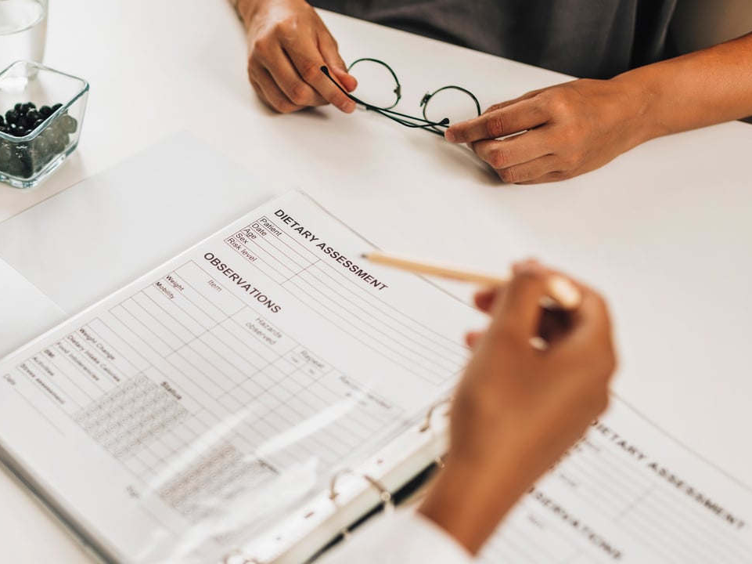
Compared with the spot at x=149, y=2, is the spot at x=53, y=209 closer to the camera? Yes or no? -> yes
How far does the eyeglasses lie from the point of view of this shot? A rough figure will do. -> 1022 millimetres
distance camera the square glass bowl
A rough figure will do. -> 897 millimetres
